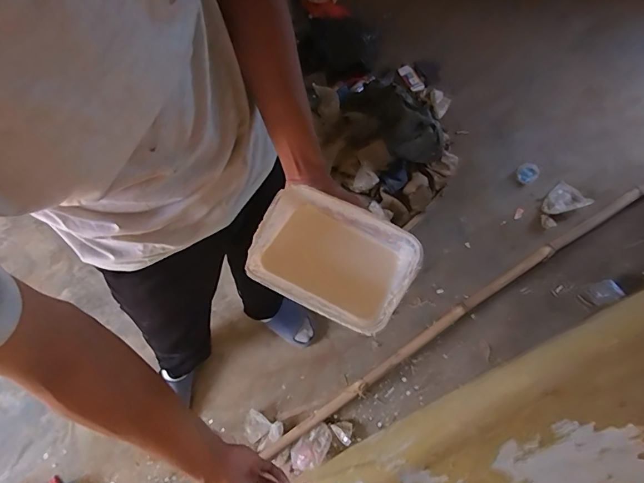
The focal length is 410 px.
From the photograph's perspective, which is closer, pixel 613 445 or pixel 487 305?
pixel 613 445

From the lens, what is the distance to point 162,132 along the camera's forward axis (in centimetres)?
39.8

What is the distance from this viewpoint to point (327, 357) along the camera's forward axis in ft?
4.272

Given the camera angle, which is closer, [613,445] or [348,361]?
[613,445]

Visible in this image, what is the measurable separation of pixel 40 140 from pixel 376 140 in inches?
45.21

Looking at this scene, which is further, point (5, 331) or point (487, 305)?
point (487, 305)

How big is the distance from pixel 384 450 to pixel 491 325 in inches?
20.68

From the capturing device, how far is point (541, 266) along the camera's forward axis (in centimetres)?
139.7

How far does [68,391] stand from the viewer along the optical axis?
37.3 cm

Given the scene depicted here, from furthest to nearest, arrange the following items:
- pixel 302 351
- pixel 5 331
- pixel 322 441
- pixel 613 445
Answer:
pixel 302 351 → pixel 322 441 → pixel 613 445 → pixel 5 331

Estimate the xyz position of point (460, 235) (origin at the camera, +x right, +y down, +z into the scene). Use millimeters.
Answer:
(491, -20, 1437)

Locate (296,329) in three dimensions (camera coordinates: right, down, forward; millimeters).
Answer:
(-78, 274, 1259)

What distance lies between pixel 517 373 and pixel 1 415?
1.568m

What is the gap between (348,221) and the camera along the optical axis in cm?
46.3

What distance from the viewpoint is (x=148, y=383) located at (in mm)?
458

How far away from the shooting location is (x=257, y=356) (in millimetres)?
1310

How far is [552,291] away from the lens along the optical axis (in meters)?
1.378

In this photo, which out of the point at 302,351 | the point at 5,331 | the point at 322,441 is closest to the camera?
the point at 5,331

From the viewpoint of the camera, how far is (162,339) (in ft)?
2.499

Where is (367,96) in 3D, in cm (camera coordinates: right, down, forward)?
(15.3, -49.1, 137.7)

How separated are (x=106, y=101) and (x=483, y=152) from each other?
155.7 centimetres

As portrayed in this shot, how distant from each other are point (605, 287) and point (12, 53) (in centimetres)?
157.6

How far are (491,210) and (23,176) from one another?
147.6cm
